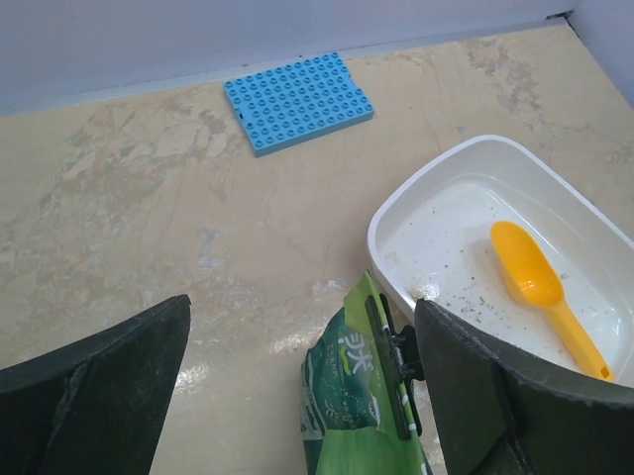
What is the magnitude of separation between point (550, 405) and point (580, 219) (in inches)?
20.85

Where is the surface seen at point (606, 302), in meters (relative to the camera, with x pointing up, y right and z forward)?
(-0.084, 0.385, 0.518)

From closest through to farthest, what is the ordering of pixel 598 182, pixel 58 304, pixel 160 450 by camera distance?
pixel 160 450 < pixel 58 304 < pixel 598 182

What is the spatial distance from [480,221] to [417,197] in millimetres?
109

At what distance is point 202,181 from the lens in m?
0.517

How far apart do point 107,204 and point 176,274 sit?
134 millimetres

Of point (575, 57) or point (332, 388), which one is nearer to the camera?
point (332, 388)

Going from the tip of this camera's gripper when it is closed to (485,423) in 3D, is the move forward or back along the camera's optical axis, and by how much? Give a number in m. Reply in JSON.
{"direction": "back", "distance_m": 0.062}

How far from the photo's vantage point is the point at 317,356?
351 mm

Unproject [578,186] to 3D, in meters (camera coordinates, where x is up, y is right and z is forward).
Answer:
(0.084, 0.395, 0.592)

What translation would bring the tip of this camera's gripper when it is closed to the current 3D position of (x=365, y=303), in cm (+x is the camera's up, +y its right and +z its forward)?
(-2.5, 4.1, 15.5)

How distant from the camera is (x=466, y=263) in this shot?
0.514 metres

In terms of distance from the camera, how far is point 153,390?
0.114 meters

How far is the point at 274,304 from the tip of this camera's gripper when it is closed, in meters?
0.327

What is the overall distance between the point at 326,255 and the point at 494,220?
0.249 metres

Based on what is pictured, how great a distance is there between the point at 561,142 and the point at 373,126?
313 mm

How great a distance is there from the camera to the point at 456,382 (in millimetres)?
104

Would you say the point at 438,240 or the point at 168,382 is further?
the point at 438,240

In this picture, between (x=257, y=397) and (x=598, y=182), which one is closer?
(x=257, y=397)

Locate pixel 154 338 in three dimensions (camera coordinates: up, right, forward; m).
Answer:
(-0.029, -0.051, 0.115)

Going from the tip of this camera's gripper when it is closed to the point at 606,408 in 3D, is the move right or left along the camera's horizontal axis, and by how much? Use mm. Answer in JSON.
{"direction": "right", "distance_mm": 46}

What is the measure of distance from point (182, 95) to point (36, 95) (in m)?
0.199

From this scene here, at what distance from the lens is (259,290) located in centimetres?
47.1

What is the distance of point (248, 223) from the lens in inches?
19.81

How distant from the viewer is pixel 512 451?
7.4 cm

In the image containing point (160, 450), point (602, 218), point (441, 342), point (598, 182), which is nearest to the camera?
point (441, 342)

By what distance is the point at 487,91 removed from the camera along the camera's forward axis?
646 mm
